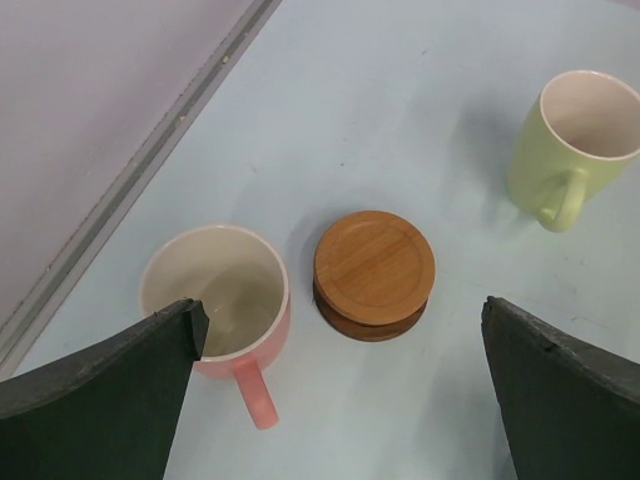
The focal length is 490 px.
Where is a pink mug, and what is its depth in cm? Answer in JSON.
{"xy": [219, 265], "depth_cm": 31.5}
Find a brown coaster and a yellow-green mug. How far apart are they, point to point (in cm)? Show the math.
Brown coaster: pixel (375, 263), depth: about 36.2 cm
Yellow-green mug: pixel (586, 127), depth: about 38.4 cm
Gap across the image: about 20.0 cm
Depth gap = 38.4 - 36.2 = 2.2 cm
Straight-line distance = sqrt(gap across the image^2 + depth gap^2) = sqrt(20.0^2 + 2.2^2) = 20.1 cm
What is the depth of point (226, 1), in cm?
51.1
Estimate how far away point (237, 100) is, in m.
0.46
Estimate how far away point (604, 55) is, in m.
0.51
